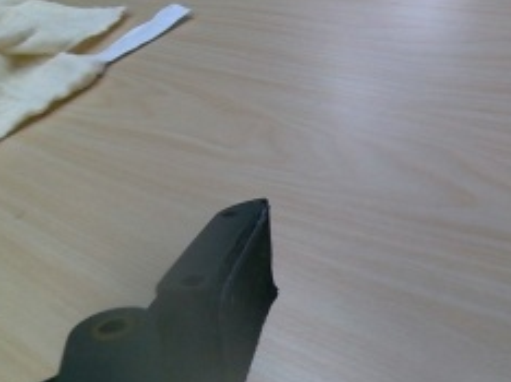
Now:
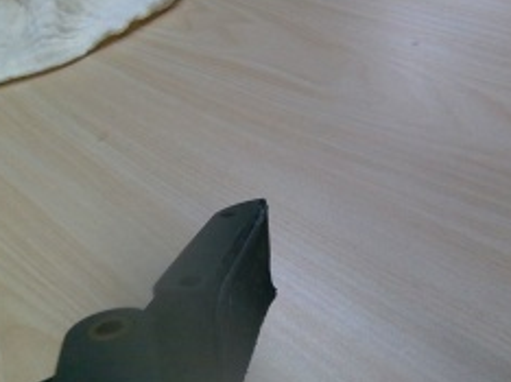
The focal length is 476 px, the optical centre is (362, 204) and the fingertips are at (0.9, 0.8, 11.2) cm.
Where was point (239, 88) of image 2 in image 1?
[154, 157]
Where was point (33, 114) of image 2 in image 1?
out of view
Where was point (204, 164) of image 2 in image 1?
[119, 233]
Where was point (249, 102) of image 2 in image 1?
[164, 170]
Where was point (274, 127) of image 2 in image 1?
[187, 192]
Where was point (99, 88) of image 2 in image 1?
[17, 168]
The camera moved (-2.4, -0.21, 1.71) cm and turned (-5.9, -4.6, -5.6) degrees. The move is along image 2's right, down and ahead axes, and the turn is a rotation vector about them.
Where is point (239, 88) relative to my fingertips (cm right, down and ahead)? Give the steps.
Match in image 1: (154, 157)
Lens distortion: small
With the camera's turn undone = (154, 157) rotated by (5.9, 4.6, 5.6) degrees = (203, 91)
Parallax in x = 203 - 239 = -36 px
Pixels from centre = 203 - 362 = -159 px
Depth = (focal length * move right - pixels from centre * move ahead) / parallax = (476 * (-2.4) - (-159) * 1.71) / (-36) = (-1142.4 - (-271.89)) / (-36) = -870.51 / (-36) = 24.2 cm
Right of the camera = (x - centre x) * depth / focal length = (239 - 362) * 24.2 / 476 = -6.3 cm
Down from the camera = (y - centre y) * depth / focal length = (88 - 204) * 24.2 / 476 = -5.9 cm
From the fingertips = (right, down, depth) - fingertips = (-6.3, -5.9, 24.2) - (0.9, 0.8, 11.2) = (-7.2, -6.7, 13.0) cm
If I closed now, would that point be between the fingertips? no
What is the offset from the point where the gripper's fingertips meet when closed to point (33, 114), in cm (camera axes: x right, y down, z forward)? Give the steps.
Match in image 1: out of view, so can't triangulate
Depth ~ 25.4 cm
Right of the camera ~ -17.8 cm
Down from the camera ~ -4.8 cm
From the fingertips = (right, down, depth) - fingertips = (-17.8, -4.8, 25.4) - (0.9, 0.8, 11.2) = (-18.7, -5.6, 14.2) cm
If I closed now, would that point be between the fingertips? no
